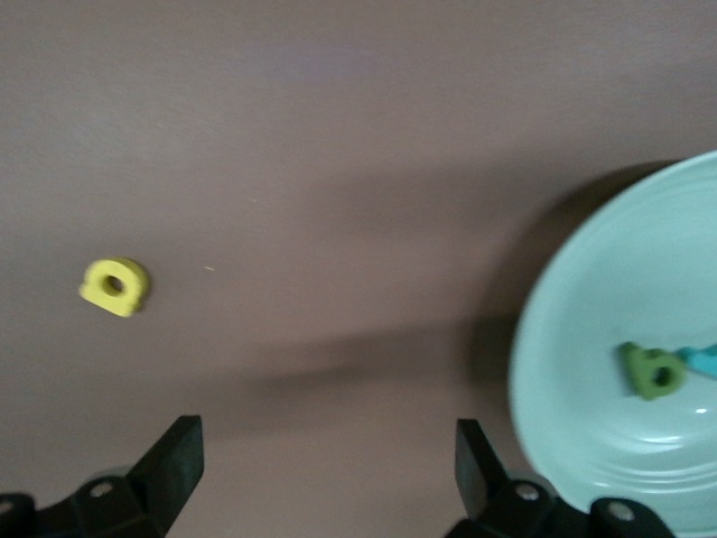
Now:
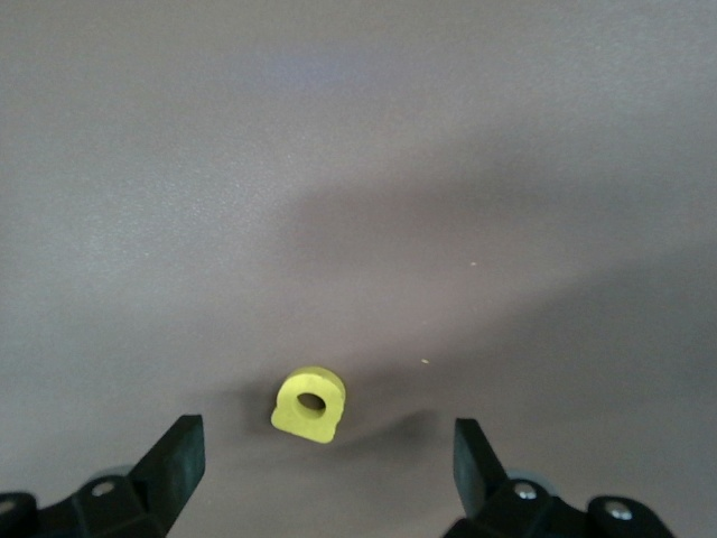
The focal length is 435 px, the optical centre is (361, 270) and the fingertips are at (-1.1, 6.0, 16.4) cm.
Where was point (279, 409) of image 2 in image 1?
[85, 284]
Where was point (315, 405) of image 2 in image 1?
[117, 286]
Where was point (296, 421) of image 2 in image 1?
[99, 295]
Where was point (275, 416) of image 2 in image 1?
[81, 288]
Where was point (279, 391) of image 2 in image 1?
[87, 270]
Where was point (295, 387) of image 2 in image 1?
[101, 269]
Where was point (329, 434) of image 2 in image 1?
[127, 311]
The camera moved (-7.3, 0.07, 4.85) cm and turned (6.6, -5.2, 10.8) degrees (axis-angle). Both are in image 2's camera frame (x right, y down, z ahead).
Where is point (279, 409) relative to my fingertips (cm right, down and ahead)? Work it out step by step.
Match in image 1: (85, 284)
Lens distortion: small
With the camera's turn undone = (85, 284) rotated by (-6.6, 5.2, -10.8) degrees = (145, 379)
Parallax in x = 145 - 279 = -134 px
Pixels from centre = 145 - 361 = -216 px
Depth = (focal length * move right - pixels from centre * move ahead) / parallax = (435 * (-7.3) - (-216) * 4.85) / (-134) = (-3175.5 - (-1047.6)) / (-134) = -2127.9 / (-134) = 15.9 cm
Right of the camera = (x - centre x) * depth / focal length = (279 - 361) * 15.9 / 435 = -3.0 cm
Down from the camera = (y - centre y) * depth / focal length = (409 - 270) * 15.9 / 435 = 5.1 cm
Offset = (right, down, depth) - fingertips = (-3.0, 5.1, 15.9) - (-1.1, 6.0, 16.4) = (-1.9, -0.9, -0.5) cm
Between the fingers? yes
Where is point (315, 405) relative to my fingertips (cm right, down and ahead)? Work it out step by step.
Match in image 1: (117, 286)
Lens distortion: small
With the camera's turn undone = (117, 286) rotated by (-6.6, 5.2, -10.8) degrees = (174, 375)
Parallax in x = 174 - 315 = -141 px
Pixels from centre = 174 - 361 = -187 px
Depth = (focal length * move right - pixels from centre * move ahead) / parallax = (435 * (-7.3) - (-187) * 4.85) / (-141) = (-3175.5 - (-906.95)) / (-141) = -2268.55 / (-141) = 16.1 cm
Right of the camera = (x - centre x) * depth / focal length = (315 - 361) * 16.1 / 435 = -1.7 cm
Down from the camera = (y - centre y) * depth / focal length = (405 - 270) * 16.1 / 435 = 5.0 cm
Offset = (right, down, depth) - fingertips = (-1.7, 5.0, 16.1) - (-1.1, 6.0, 16.4) = (-0.6, -1.0, -0.3) cm
Between the fingers? yes
